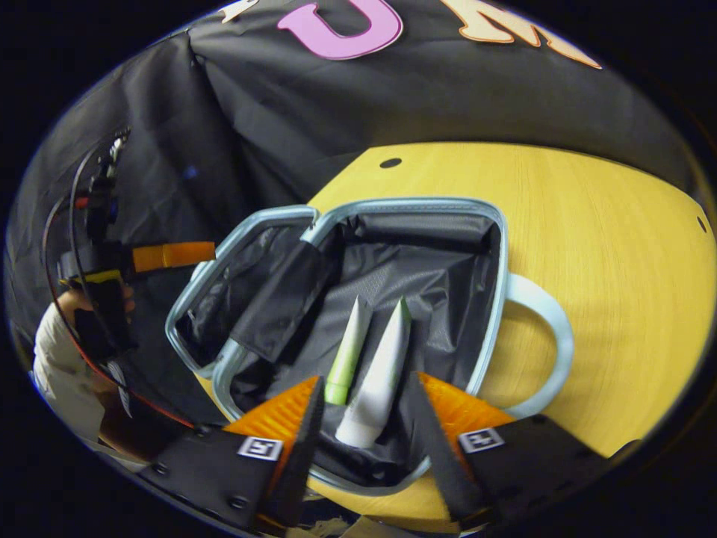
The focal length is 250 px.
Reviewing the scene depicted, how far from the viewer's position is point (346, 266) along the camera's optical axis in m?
0.339

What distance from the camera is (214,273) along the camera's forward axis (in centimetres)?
37.9

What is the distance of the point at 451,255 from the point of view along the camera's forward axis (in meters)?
0.272

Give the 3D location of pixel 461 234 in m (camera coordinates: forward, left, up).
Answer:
(0.249, -0.116, 0.045)

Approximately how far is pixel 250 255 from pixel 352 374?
297mm

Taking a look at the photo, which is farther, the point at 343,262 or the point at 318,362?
the point at 343,262

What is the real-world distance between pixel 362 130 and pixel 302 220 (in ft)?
1.136

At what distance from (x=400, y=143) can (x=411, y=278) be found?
46.5 centimetres

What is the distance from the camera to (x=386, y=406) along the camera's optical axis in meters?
0.158

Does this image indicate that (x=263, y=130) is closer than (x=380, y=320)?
No

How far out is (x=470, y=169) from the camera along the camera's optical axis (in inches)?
15.09

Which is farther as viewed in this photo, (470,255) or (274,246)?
(274,246)

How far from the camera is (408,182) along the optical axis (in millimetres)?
429

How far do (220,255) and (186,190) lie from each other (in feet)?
1.126

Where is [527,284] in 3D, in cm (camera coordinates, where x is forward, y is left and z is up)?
(17.3, -14.8, -1.4)

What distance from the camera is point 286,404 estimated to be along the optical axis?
3.86 inches

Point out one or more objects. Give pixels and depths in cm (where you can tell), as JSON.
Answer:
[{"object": "suitcase", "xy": [497, 246]}, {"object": "green tube", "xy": [348, 351], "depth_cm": 22.8}, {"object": "white handle", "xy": [552, 314], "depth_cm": 15.2}, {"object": "yellow table", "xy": [600, 246]}, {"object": "white sleeve", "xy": [59, 359]}, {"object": "white tube", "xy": [380, 377], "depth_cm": 17.2}]

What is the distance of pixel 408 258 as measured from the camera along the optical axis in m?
0.298
